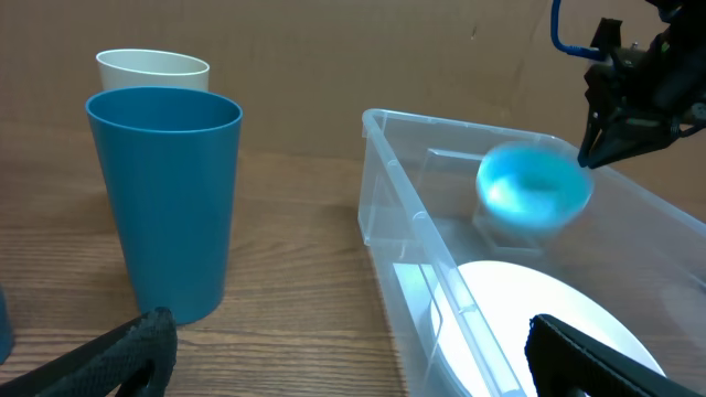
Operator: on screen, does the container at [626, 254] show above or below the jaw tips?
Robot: above
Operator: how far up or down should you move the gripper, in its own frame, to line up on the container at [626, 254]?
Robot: down by 14.9 centimeters
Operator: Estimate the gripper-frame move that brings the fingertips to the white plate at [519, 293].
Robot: right by 15.9 centimeters, down by 16.2 centimeters, forward by 20.0 centimeters
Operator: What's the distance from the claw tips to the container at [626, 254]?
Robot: 41.1 centimeters
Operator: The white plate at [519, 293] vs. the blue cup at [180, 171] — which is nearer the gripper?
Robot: the blue cup
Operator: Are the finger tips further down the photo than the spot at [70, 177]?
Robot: yes
